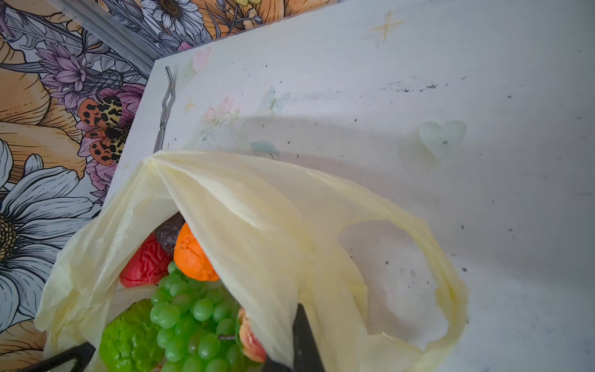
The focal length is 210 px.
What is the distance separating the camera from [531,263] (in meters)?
0.138

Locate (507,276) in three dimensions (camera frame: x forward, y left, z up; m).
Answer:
(0.141, -0.147, -0.050)

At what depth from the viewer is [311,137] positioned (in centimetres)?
24.1

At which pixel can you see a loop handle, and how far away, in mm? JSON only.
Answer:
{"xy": [447, 290], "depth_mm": 154}

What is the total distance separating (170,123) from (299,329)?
1.431ft

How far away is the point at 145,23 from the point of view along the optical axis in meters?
0.443

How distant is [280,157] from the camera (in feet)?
0.838

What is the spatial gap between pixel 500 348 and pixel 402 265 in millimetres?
70

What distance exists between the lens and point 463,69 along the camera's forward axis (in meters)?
0.183

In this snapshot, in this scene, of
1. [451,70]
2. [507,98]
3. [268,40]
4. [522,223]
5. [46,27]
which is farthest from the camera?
[46,27]

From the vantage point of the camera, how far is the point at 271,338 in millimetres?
72

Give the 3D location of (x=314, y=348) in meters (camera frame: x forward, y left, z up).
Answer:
(0.067, -0.007, -0.046)

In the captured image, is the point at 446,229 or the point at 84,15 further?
the point at 84,15

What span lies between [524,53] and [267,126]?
244 mm

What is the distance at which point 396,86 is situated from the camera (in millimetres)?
208

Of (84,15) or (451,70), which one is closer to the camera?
(451,70)

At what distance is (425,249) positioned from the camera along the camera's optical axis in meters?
0.166

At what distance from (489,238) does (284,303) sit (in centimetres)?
15.9
